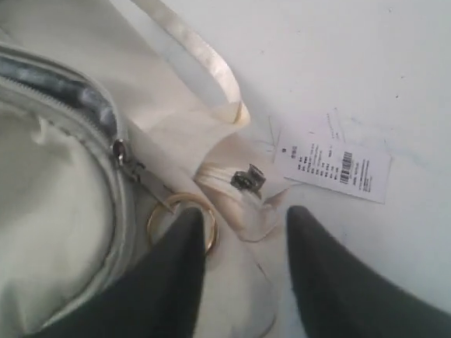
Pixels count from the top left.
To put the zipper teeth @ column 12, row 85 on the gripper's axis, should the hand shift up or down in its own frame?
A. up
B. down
A
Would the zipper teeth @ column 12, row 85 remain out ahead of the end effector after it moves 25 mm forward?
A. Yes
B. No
A
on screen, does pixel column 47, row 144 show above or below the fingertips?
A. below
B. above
B
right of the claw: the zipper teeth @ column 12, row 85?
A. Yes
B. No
B
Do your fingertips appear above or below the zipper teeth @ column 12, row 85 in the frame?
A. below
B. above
A
